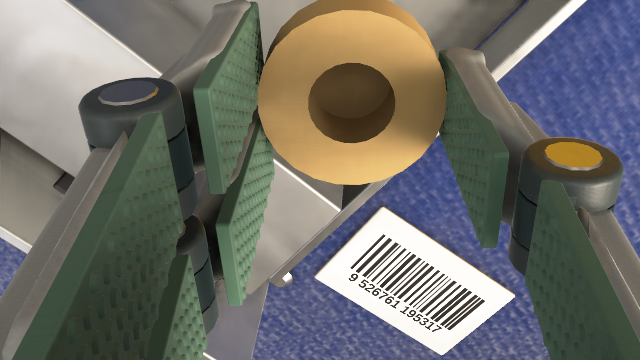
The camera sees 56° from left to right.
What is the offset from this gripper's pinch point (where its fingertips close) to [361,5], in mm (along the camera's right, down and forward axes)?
(2, -32, -7)

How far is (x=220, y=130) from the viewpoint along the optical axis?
0.130 metres

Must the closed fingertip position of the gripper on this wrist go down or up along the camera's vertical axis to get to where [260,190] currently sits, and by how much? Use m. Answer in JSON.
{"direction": "down", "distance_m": 0.020}

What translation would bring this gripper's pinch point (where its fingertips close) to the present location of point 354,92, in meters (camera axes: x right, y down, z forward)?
(0.002, -0.012, 0.020)

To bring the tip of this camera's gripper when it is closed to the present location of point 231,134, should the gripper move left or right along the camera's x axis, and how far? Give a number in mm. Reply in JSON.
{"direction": "left", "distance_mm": 30}

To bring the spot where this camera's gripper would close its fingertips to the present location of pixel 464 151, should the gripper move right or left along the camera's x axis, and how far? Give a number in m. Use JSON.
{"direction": "right", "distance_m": 0.028}

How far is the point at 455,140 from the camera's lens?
0.167 meters

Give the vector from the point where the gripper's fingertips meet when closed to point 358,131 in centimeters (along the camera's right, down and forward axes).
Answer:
(0.3, 0.1, 1.6)

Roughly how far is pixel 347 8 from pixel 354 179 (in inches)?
2.12

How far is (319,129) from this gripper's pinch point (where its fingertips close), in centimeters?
1.3

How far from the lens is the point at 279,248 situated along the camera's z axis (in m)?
0.362

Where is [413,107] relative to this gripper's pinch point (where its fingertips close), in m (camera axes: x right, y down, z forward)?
(0.018, -0.005, 0.003)

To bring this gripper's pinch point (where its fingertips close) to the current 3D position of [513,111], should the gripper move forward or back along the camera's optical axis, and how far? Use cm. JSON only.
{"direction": "back", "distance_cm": 2.8}

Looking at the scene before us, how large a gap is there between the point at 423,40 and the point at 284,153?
5.4cm

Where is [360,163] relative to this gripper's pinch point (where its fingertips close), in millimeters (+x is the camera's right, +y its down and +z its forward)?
(3, 12, 13)

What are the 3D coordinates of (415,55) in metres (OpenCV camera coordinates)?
(0.027, -0.035, 0.170)

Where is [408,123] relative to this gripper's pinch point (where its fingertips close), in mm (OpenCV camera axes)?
(17, 0, 6)

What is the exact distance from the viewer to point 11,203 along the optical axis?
313 millimetres

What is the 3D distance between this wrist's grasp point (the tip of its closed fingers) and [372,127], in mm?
16

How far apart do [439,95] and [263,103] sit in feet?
0.170
